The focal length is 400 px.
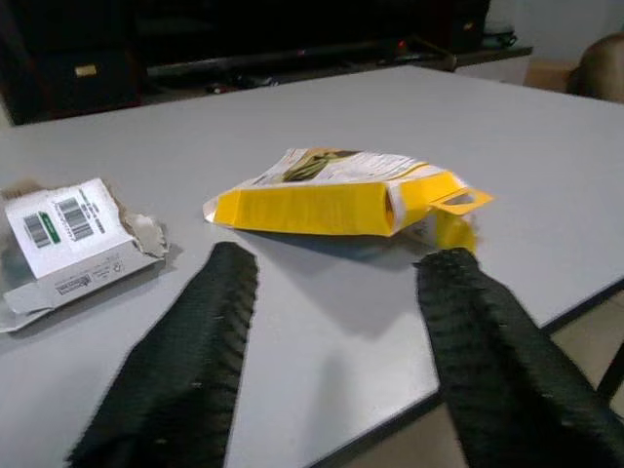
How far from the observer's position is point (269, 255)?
297 mm

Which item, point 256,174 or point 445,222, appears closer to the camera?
point 445,222

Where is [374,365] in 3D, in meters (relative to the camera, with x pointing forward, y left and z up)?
(0.209, -0.034, -0.072)

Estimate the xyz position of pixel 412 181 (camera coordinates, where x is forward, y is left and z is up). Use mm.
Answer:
(238, -62, 29)

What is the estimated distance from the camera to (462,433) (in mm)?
73

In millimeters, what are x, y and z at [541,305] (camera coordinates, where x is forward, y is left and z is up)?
(240, -141, -47)

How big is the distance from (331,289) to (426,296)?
6.55 inches

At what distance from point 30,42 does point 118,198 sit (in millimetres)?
790

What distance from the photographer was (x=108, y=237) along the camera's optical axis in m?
0.253

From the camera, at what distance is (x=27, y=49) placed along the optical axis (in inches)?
35.53

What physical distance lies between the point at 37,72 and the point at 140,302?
955 mm

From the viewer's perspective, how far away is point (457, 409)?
76 mm

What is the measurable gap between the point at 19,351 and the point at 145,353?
8.65 inches

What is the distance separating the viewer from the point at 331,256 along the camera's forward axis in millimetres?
291

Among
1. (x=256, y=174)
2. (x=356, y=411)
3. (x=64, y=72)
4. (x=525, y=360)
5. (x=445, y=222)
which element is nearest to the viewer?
(x=525, y=360)

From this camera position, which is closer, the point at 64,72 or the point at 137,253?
the point at 137,253

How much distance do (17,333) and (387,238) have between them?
0.829ft

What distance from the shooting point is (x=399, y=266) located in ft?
0.909

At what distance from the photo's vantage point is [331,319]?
9.37 inches

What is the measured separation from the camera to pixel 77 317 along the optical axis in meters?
0.249

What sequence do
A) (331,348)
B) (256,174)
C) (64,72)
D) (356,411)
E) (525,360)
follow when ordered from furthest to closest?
(64,72) > (256,174) > (331,348) > (356,411) > (525,360)

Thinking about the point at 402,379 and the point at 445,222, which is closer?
the point at 402,379

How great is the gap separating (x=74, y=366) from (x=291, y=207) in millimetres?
162
